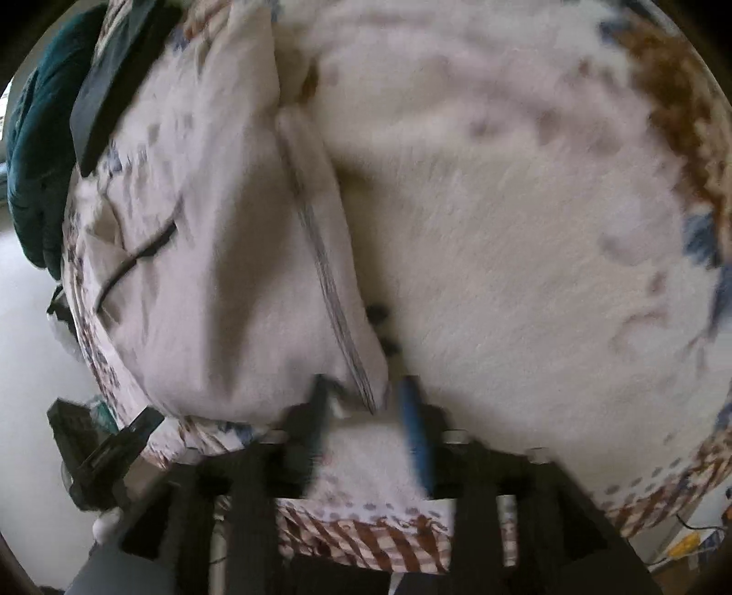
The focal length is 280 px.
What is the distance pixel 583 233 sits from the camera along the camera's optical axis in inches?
3.31

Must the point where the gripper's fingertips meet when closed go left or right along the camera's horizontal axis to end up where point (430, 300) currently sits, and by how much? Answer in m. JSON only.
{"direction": "right", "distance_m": 0.026}

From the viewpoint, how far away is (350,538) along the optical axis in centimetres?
20.3

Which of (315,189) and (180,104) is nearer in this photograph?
(315,189)

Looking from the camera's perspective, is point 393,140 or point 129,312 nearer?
point 393,140

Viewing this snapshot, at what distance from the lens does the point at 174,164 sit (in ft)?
0.473

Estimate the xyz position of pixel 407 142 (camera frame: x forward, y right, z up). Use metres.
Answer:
(0.103, 0.018, 0.072)

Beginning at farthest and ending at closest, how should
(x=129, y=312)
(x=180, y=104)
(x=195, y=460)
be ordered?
(x=129, y=312)
(x=180, y=104)
(x=195, y=460)

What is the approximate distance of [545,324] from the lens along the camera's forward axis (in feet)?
0.332

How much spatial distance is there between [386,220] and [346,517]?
0.754 ft

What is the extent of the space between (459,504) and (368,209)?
0.114m

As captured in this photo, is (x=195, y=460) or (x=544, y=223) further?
(x=544, y=223)

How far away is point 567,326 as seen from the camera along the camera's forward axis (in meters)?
0.097

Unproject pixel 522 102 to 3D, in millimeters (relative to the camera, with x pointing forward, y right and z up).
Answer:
(78, 65, 86)

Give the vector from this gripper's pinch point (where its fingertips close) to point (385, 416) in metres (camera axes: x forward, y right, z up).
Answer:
(0.014, 0.010, -0.019)

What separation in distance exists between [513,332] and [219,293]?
0.440ft

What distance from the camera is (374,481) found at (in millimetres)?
163

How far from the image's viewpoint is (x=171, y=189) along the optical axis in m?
0.159

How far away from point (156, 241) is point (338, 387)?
0.623 ft

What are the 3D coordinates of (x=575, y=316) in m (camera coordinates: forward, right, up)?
(0.095, 0.089, -0.002)

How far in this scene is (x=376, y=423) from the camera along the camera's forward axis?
147mm

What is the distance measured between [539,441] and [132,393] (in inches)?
18.80

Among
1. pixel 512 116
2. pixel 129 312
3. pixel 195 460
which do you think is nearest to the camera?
pixel 195 460

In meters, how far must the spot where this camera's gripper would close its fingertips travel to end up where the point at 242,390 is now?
0.070

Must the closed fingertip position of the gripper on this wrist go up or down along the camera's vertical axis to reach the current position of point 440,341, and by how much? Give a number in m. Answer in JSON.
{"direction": "up", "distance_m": 0.024}

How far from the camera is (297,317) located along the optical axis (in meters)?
0.117

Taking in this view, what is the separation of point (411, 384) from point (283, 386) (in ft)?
0.200
